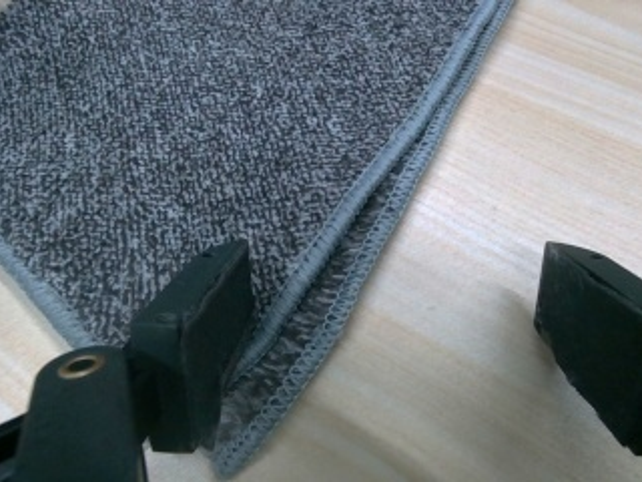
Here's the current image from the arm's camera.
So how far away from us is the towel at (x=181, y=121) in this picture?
That's 12 centimeters.
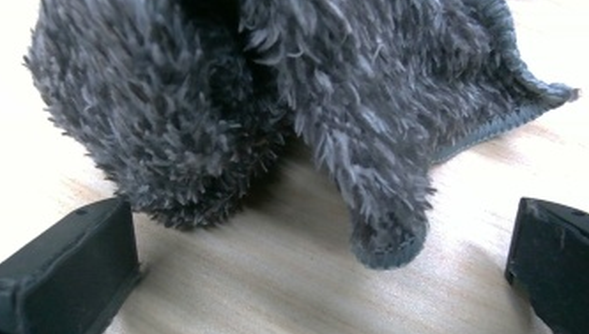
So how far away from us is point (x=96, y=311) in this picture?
That's 7 centimeters.
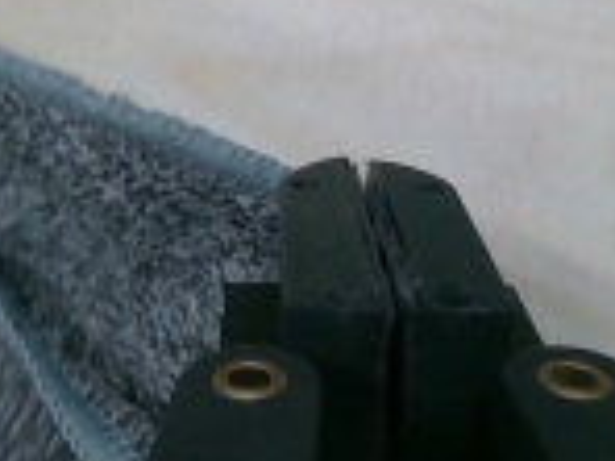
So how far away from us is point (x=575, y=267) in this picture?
That's 14 centimeters.
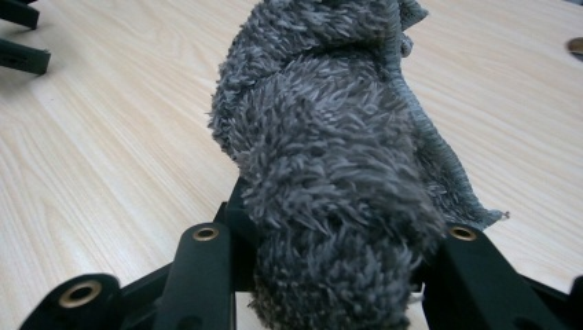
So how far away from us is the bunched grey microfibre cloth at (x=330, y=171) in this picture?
That's 7 centimeters.
